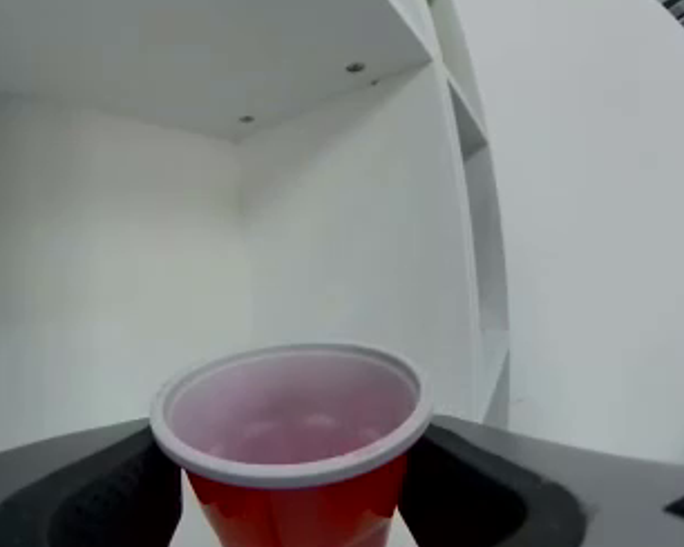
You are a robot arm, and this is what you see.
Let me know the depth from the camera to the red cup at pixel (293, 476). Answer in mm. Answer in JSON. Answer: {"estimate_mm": 55}
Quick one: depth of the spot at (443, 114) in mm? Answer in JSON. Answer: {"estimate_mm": 255}
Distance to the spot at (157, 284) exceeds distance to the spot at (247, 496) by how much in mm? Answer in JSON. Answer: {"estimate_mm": 225}
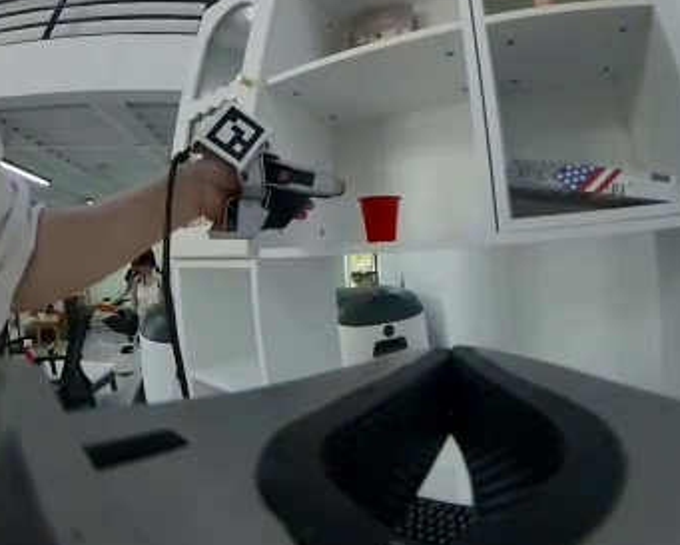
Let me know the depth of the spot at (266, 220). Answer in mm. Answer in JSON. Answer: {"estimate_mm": 426}
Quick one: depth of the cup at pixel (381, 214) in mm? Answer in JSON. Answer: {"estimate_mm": 485}
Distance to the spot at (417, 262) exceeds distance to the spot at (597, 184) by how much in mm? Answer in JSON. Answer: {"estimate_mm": 1456}
